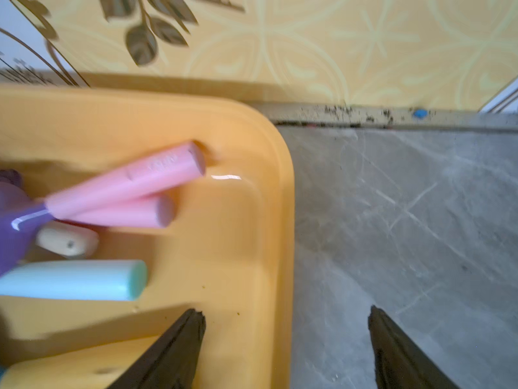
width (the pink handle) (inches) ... 1
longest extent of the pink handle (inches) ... 5
